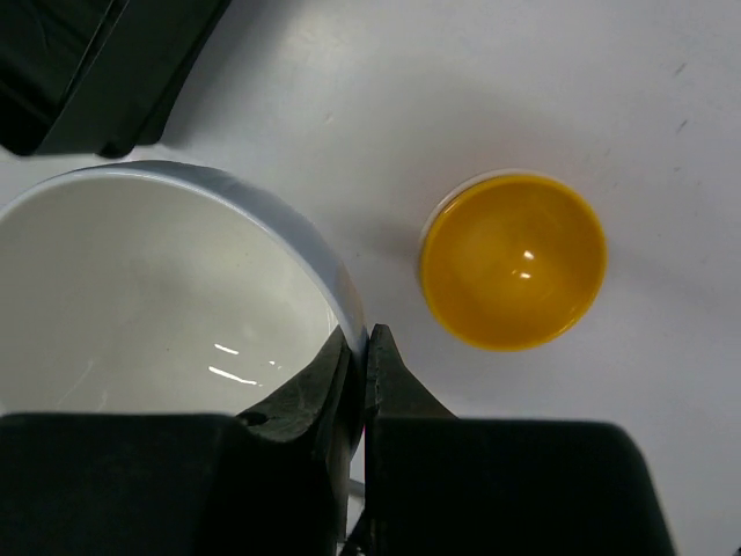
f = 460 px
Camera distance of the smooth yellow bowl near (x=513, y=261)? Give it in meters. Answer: Roughly 0.311m
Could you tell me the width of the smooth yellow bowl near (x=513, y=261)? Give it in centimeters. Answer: Roughly 11.0cm
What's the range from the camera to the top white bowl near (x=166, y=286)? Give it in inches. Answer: Roughly 6.8in
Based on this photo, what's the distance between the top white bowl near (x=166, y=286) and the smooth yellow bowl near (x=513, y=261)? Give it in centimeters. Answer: Roughly 22.2cm
